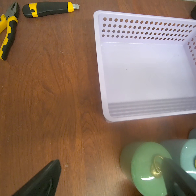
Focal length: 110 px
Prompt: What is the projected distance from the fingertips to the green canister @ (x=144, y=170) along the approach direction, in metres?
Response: The remaining forward travel before the fingers are even with the green canister @ (x=144, y=170) is 0.05 metres.

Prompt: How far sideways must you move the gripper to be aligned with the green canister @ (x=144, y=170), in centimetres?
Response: In the left-right direction, the green canister @ (x=144, y=170) is displaced from the claw by 5 centimetres to the right.

